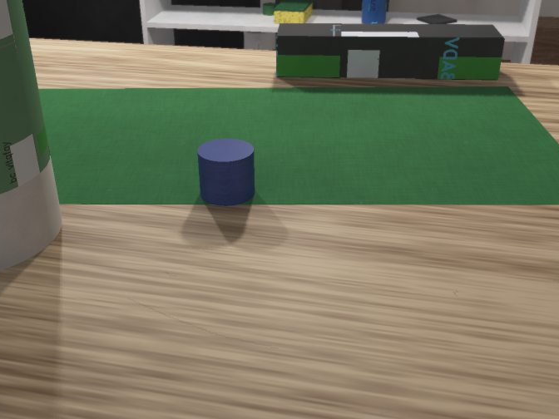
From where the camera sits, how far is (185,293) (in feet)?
1.030

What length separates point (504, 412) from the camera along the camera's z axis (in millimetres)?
250

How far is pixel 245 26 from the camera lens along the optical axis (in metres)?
1.494

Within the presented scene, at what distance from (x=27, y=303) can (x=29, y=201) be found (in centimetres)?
5.3

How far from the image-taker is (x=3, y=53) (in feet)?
0.971

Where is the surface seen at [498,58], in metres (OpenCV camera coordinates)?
(0.183, -0.126, 0.570)

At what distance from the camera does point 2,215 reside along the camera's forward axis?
0.319m

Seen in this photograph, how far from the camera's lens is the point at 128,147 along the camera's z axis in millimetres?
459

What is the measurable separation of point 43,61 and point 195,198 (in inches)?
12.92

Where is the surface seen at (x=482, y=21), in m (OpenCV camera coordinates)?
(0.452, -0.419, 1.514)

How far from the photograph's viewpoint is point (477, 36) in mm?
566

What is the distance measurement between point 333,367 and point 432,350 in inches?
1.67

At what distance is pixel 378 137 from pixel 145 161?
6.34 inches

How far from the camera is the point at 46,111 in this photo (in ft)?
1.704

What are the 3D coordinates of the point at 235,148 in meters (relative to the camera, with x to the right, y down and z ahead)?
(-0.025, -0.035, 0.389)

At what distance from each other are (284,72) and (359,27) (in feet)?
0.259

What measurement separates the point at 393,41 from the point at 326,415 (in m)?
0.394

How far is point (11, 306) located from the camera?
305 mm
